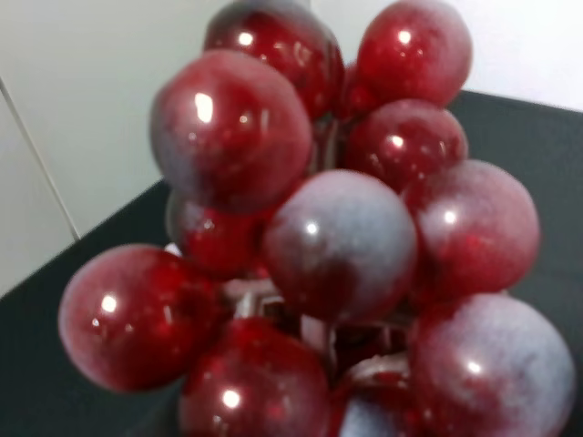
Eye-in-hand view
camera to point column 503, row 67 distance pls
In m, please.
It's about 0.594m away.
camera to point column 112, row 408 distance pls
In m, please.
It's about 0.379m away.
camera to point column 157, row 68 distance pls
In m, please.
It's about 0.516m away.
camera to point column 531, row 159 distance pls
In m, please.
It's about 0.535m away.
